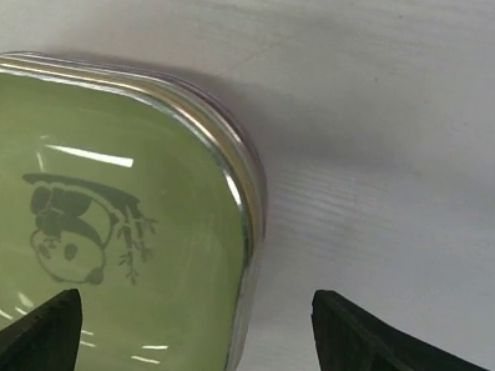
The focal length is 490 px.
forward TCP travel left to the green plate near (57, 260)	6 cm
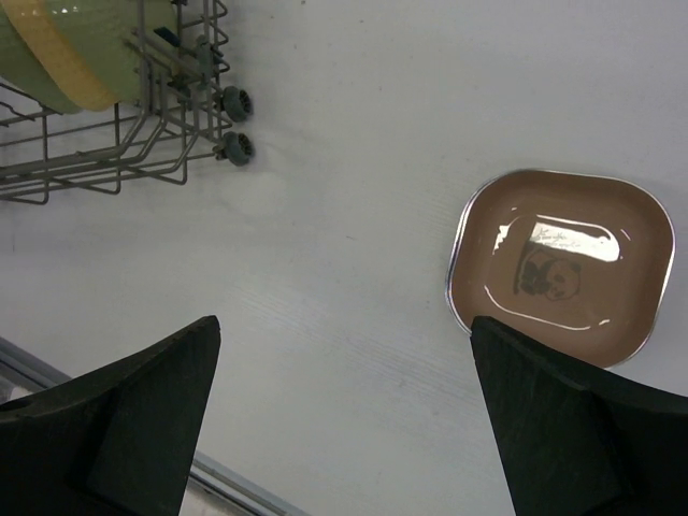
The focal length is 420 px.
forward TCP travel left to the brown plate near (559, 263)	14 cm
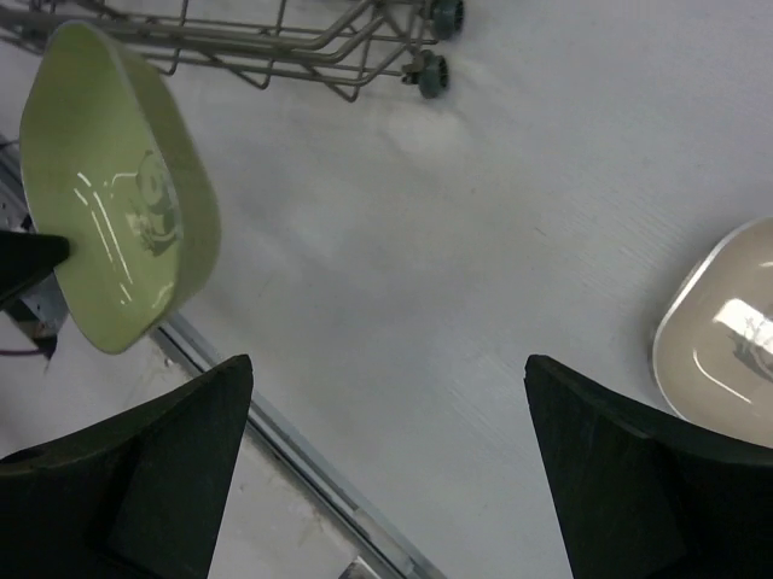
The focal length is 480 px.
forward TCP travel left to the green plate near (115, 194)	14 cm
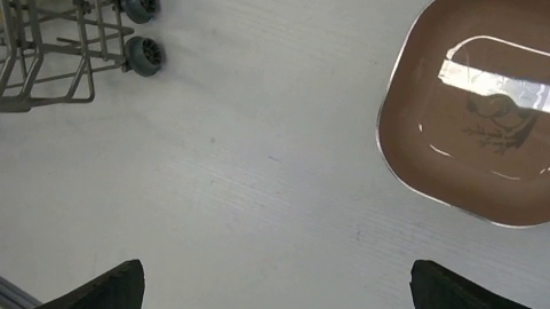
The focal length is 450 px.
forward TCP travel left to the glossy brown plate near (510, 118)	17 cm
